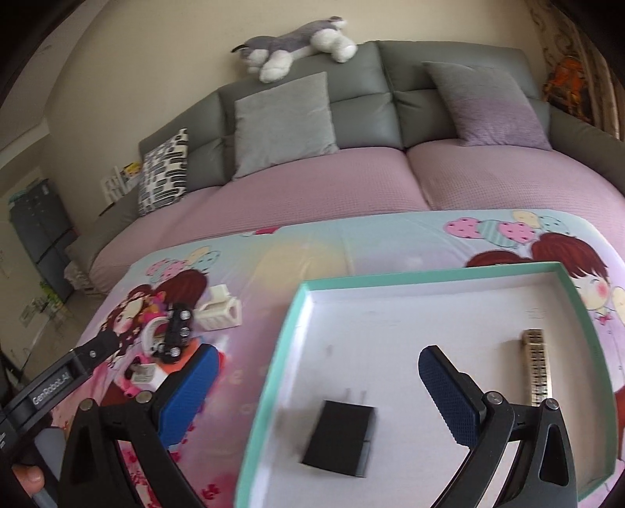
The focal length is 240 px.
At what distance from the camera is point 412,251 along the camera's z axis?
277 millimetres

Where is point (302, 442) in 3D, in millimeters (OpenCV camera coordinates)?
(-11, 128, 153)

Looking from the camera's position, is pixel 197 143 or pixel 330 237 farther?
pixel 197 143

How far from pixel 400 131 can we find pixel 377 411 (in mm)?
930

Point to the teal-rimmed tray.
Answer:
(430,276)

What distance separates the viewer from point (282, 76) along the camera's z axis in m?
0.73

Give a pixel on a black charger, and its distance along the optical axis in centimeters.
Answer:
(340, 436), 12.8 centimeters

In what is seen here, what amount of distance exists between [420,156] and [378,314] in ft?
2.08

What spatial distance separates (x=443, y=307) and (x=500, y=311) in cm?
6.2

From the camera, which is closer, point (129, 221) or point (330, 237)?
point (330, 237)

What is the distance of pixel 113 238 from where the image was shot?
3.343 feet

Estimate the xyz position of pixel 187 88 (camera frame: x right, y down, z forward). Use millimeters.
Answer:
(-794, -1149, 975)

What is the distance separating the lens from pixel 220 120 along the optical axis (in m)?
0.95

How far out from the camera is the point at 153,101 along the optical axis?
1.02m

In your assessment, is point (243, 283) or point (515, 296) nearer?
point (515, 296)

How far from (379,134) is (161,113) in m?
1.41

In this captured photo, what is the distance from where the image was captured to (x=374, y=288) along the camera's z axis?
23.0cm

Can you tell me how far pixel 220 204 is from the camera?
2.152 feet

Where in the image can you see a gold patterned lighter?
(537,365)

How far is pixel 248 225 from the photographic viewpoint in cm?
48.7
